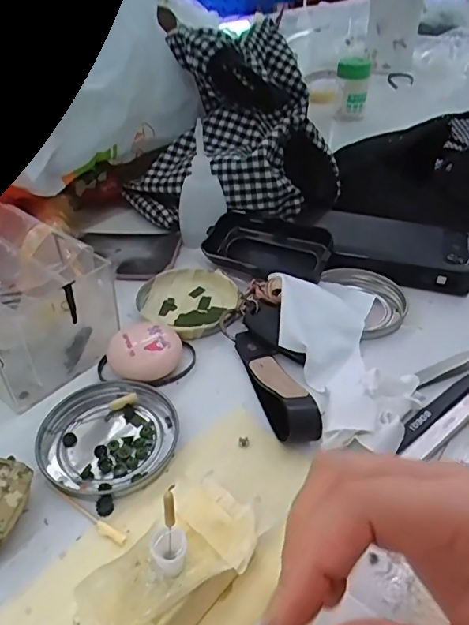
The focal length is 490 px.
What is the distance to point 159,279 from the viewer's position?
411 millimetres

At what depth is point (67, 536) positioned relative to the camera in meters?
0.25

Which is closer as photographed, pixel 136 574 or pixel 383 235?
pixel 136 574

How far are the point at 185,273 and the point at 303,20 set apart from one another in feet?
3.26

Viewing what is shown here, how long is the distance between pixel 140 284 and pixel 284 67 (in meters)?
0.30

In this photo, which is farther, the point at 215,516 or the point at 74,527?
the point at 74,527

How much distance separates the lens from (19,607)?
8.78 inches

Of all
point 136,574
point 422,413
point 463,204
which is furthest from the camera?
point 463,204

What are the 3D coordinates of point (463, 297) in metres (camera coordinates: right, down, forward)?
(0.186, -0.012, 0.401)

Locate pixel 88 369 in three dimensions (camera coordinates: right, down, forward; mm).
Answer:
(-100, 39, 338)

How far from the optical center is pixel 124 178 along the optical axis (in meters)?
0.52

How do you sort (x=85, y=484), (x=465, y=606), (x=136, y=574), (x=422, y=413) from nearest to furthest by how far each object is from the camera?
(x=465, y=606)
(x=136, y=574)
(x=85, y=484)
(x=422, y=413)

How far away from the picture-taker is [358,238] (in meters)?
0.43

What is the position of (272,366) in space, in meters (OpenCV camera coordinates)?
(0.025, 0.036, 0.331)

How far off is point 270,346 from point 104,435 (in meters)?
0.14

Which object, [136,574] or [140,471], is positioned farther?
[140,471]

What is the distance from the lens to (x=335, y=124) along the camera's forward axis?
78.7cm

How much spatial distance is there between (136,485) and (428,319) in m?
0.25

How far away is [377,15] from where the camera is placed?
96.4 centimetres

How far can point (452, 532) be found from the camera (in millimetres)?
141

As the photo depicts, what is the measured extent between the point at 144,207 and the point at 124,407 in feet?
0.82

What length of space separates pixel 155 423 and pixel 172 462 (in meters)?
0.03

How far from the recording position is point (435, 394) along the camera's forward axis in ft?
1.03
